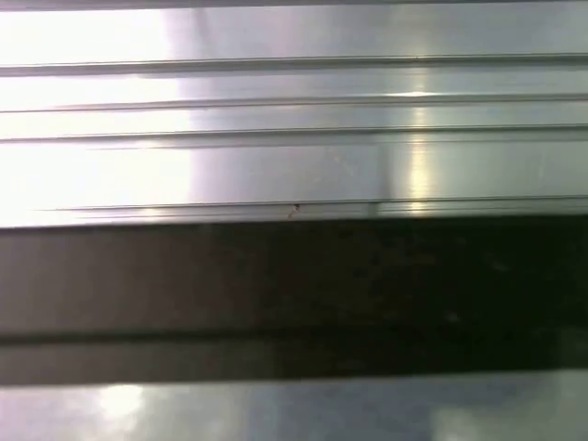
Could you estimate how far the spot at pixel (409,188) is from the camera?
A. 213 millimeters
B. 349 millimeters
A

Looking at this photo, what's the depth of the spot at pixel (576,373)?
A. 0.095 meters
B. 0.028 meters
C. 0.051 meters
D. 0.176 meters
D

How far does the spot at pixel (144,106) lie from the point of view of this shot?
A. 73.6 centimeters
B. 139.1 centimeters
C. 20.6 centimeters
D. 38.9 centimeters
C

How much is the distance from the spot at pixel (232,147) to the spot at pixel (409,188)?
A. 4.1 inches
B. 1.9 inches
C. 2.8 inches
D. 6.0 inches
A

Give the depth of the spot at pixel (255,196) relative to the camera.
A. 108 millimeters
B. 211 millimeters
B

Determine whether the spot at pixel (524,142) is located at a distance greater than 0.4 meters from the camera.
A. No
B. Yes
A

